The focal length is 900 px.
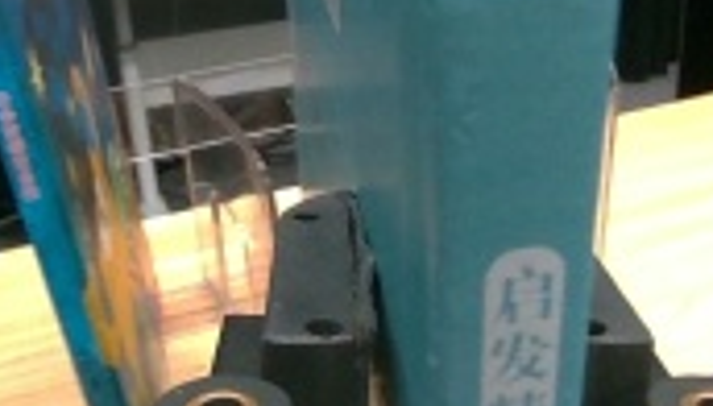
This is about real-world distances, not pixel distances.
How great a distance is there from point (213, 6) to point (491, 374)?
2.053 metres

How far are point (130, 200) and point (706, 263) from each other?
320mm

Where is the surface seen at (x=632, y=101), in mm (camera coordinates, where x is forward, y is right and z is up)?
(2625, 793, 292)

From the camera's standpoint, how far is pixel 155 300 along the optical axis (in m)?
0.445

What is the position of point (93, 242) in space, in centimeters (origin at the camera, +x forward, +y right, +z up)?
(27.2, -8.0, -1.2)

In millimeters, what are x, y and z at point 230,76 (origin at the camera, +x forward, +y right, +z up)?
(2011, -284, 282)

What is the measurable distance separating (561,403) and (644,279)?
18.13 inches

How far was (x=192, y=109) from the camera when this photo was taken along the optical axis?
1.412 feet

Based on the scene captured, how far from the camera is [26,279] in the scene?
524mm

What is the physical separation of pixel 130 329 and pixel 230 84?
1735 mm

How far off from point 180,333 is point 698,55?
4.492 feet

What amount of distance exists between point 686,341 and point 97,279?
0.302 m

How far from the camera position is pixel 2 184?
5.999 feet

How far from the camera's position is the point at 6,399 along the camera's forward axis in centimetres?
42.5

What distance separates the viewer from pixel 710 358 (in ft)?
1.426

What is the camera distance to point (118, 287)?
0.307 m

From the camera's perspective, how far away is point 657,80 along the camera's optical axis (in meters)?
2.767

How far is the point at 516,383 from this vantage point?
0.063 meters
